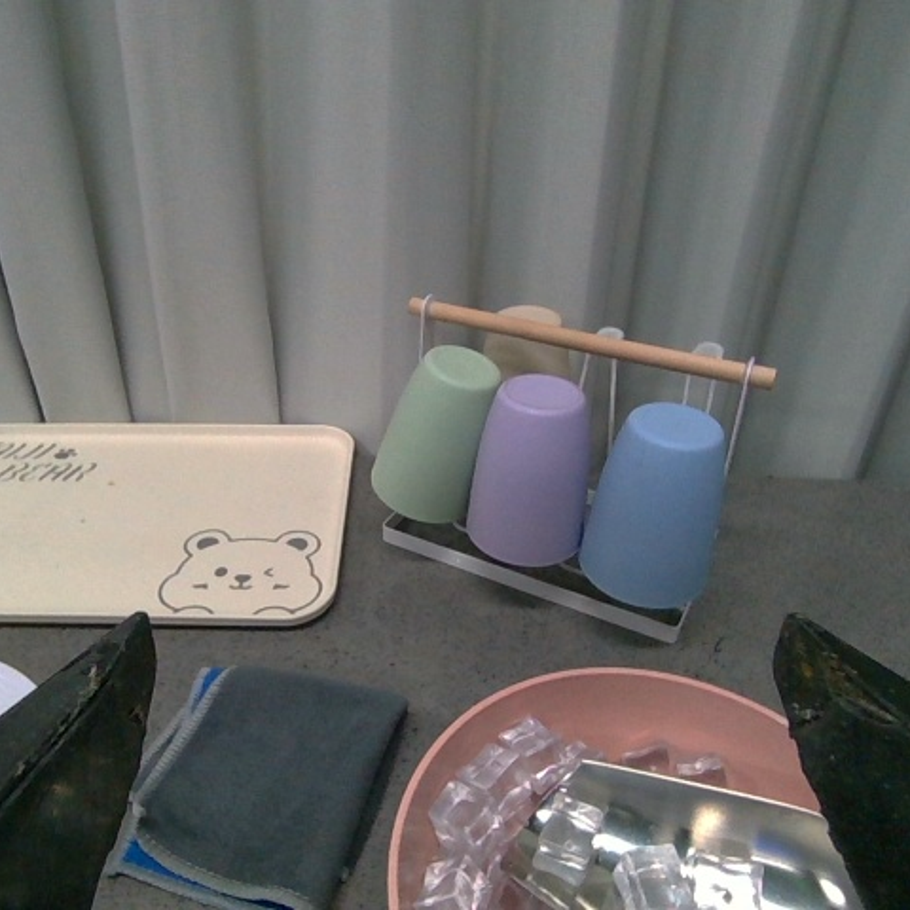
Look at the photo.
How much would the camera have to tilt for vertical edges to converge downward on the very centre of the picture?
61°
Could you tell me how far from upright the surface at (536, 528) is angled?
2°
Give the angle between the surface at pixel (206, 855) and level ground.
10°
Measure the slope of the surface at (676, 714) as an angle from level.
82°
